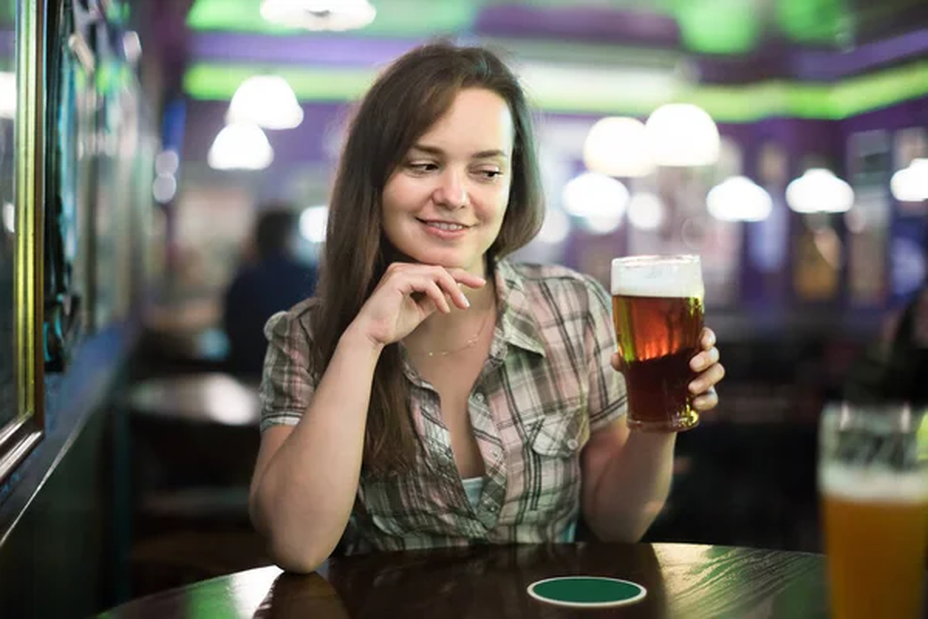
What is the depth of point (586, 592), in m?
1.34
